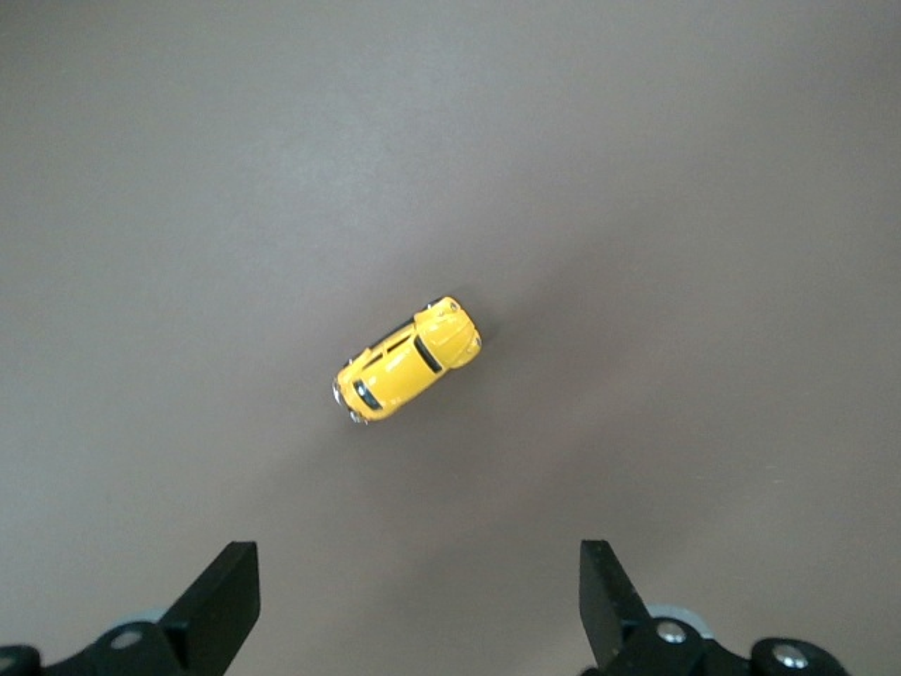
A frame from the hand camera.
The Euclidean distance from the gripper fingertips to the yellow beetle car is 21.5cm.
